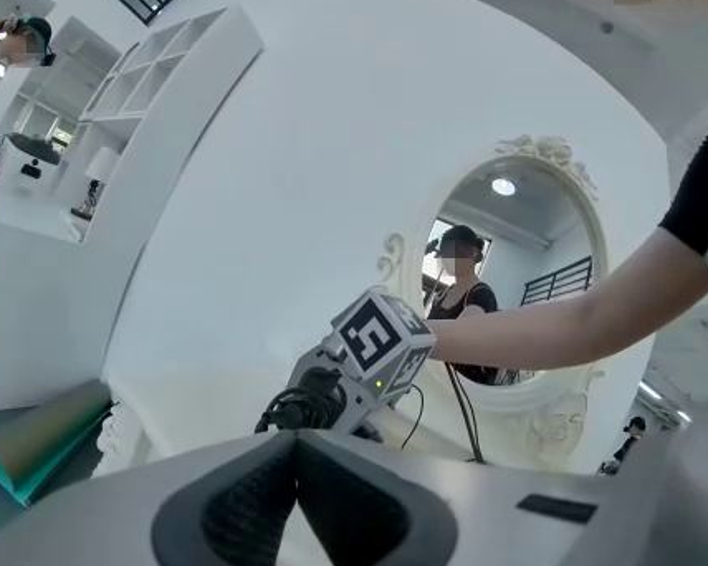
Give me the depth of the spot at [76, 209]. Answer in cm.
About 76.1 cm.

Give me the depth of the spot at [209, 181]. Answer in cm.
About 77.2 cm.

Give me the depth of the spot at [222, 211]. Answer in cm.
About 72.9 cm.

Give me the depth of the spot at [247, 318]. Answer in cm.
About 63.7 cm.

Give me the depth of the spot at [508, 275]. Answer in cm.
About 58.7 cm.

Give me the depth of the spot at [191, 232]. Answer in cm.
About 74.3 cm.

